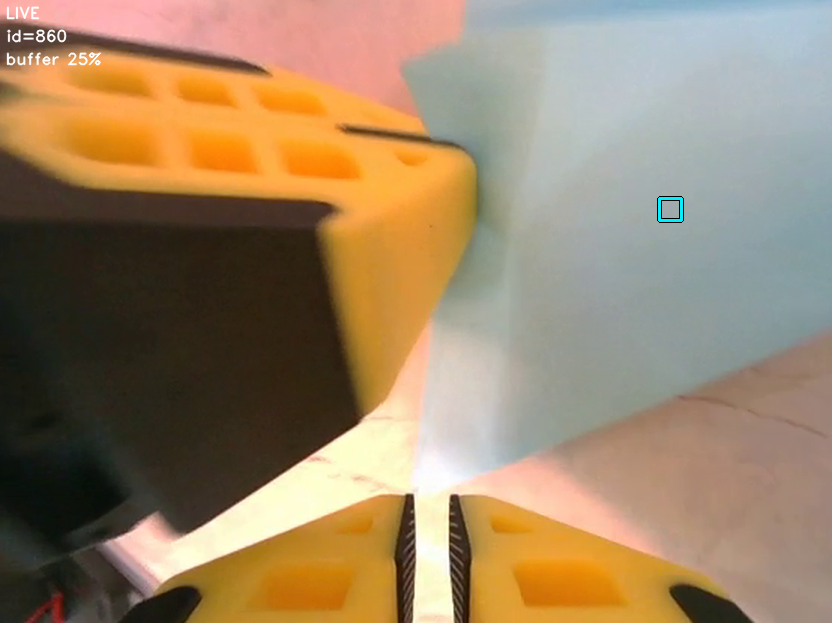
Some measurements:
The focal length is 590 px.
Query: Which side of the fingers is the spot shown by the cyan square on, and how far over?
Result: right: 0.03 metres
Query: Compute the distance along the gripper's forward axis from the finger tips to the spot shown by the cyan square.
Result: about 0.01 metres
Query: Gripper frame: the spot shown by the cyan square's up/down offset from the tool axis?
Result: up: 0.05 metres
